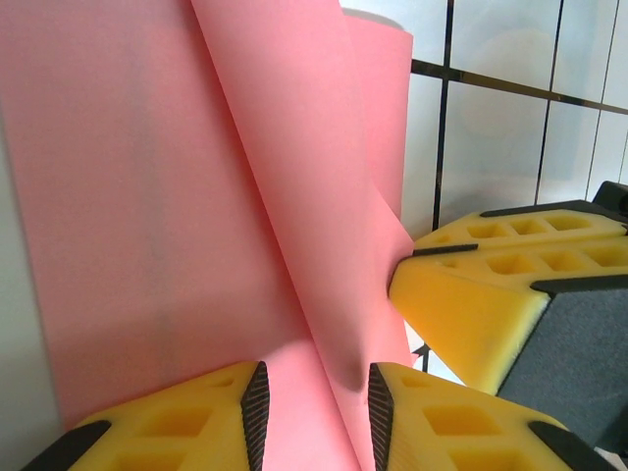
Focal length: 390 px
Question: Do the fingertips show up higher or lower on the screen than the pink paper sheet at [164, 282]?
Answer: lower

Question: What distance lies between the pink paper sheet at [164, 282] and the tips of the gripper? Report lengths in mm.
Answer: 44 mm

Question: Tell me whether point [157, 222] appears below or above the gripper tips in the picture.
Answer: above

